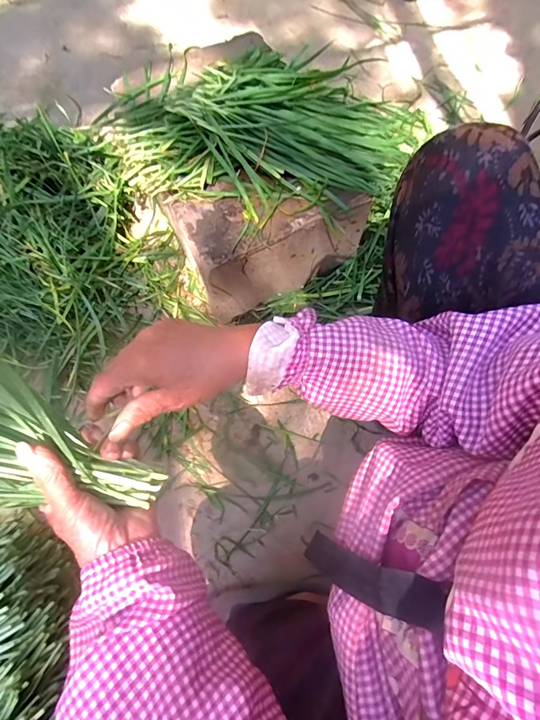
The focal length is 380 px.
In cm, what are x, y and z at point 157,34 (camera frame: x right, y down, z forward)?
(-28.6, -82.8, 97.1)

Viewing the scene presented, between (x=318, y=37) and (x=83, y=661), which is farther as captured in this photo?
(x=318, y=37)

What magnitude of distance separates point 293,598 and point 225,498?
7.45 inches

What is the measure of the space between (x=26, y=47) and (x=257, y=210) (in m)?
0.896

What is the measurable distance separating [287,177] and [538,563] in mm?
564

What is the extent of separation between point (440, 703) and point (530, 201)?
14.37 inches

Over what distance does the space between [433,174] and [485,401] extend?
19.7 cm

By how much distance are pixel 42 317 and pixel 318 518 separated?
2.001ft

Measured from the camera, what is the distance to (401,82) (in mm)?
969

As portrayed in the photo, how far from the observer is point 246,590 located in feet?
1.935

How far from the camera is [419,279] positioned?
368 mm

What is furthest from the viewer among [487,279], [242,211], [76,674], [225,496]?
[225,496]

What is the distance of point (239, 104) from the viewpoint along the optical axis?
1.760 ft

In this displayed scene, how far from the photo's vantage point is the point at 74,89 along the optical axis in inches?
37.32

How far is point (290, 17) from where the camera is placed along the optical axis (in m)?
1.002

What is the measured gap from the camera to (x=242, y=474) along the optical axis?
2.180 feet

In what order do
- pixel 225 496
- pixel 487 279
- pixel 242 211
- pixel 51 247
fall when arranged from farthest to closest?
pixel 51 247 → pixel 225 496 → pixel 242 211 → pixel 487 279

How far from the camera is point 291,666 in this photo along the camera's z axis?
1.084 feet

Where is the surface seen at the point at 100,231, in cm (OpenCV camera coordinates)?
(-34.1, -26.0, 77.0)

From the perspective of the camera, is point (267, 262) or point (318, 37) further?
point (318, 37)

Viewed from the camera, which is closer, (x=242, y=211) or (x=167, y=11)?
(x=242, y=211)

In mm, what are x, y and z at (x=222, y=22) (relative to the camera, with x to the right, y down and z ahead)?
(-122, -871, 988)

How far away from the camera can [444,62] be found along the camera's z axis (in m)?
1.008
